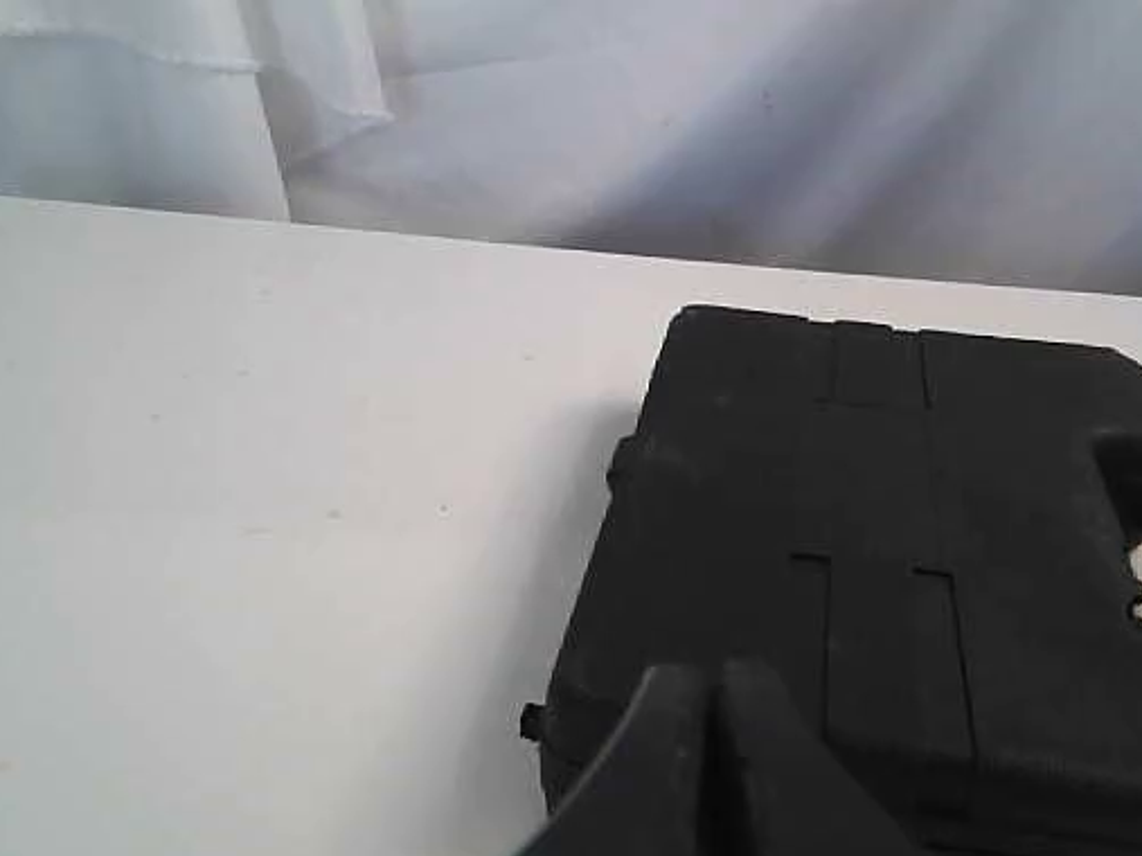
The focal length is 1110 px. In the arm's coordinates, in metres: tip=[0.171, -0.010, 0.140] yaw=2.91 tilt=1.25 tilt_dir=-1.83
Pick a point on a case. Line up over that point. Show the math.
Case: pixel (956, 584)
Going straight down, the gripper lands: below the picture
Error right in the picture ≈ 0.086 m
Error up in the picture ≈ 0.172 m
Picture right, in the arm's axes = (cos(yaw), sin(yaw)) = (cos(2.91), sin(2.91)) = (-0.973, 0.230)
Picture up, in the arm's axes = (-sin(yaw), cos(yaw)) = (-0.230, -0.973)
Move = error right · picture right + error up · picture up = 0.086 · (-0.973, 0.230) + 0.172 · (-0.230, -0.973) = (-0.123, -0.148) m
Goal = tip + move = (0.171, -0.010) + (-0.123, -0.148) = (0.048, -0.158) m
Distance to move = √((-0.123)² + (-0.148)²) = 0.192 m
Already lined up (within 0.02 m)? 0.192 ≥ 0.02, so no
